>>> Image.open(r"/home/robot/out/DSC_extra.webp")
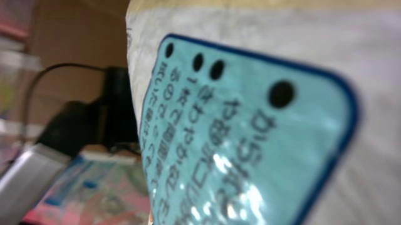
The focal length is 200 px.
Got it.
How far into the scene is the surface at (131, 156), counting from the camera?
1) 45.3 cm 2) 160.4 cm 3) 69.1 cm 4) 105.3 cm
4) 105.3 cm
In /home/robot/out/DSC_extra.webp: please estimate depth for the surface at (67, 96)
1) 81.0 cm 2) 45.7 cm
1) 81.0 cm
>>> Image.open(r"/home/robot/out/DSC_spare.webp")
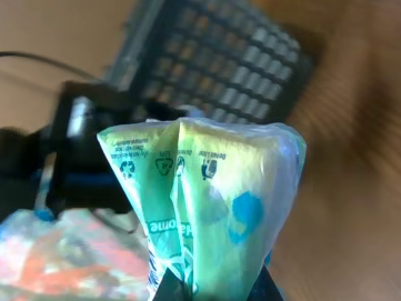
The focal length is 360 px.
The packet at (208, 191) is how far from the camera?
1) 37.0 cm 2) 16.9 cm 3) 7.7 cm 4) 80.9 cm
3) 7.7 cm
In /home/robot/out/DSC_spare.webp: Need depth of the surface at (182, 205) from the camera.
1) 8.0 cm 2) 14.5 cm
1) 8.0 cm
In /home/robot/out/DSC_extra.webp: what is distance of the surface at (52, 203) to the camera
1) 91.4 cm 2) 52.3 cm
1) 91.4 cm
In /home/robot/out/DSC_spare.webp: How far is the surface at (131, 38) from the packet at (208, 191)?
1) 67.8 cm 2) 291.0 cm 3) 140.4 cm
1) 67.8 cm
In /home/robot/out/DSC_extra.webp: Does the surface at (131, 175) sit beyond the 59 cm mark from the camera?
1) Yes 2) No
1) Yes
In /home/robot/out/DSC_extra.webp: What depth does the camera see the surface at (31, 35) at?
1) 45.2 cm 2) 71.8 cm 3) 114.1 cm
2) 71.8 cm
